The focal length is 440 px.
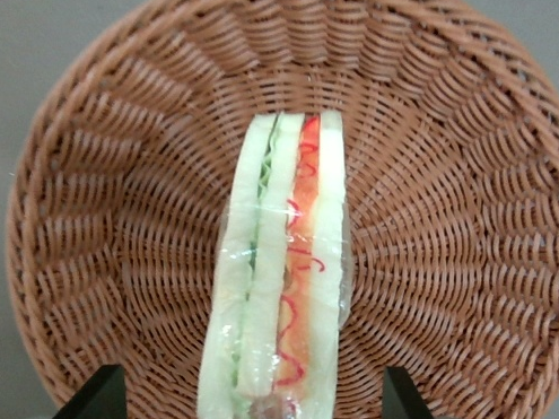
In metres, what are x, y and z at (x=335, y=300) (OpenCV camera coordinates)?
(0.022, 0.036, 0.169)

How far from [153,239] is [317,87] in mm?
128

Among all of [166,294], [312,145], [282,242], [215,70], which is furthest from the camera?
[166,294]

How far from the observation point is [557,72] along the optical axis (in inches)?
9.77

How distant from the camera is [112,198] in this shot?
0.251 meters

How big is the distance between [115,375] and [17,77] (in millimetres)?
199

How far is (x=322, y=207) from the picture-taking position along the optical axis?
189 mm

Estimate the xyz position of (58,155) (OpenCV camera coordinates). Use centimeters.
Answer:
(-10.6, -2.6, 21.4)

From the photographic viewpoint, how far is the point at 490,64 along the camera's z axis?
0.633 feet

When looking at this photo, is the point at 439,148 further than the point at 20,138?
No

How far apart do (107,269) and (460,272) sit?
0.208 metres

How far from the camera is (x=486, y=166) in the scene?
0.778 ft

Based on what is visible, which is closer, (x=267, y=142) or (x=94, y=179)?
(x=267, y=142)

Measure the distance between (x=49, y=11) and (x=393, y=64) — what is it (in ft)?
0.626

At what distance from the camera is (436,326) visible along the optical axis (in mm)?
258

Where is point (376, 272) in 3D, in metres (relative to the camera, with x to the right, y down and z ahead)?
(0.056, 0.037, 0.252)

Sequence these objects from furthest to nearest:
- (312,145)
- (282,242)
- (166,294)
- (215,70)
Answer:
(166,294) > (215,70) > (312,145) > (282,242)

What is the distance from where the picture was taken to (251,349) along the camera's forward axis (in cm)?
15.4

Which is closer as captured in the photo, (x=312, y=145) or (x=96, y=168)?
(x=312, y=145)

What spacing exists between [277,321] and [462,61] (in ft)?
0.471

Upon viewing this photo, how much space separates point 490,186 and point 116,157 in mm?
205

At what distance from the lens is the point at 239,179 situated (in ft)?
0.663

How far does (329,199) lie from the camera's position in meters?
0.192
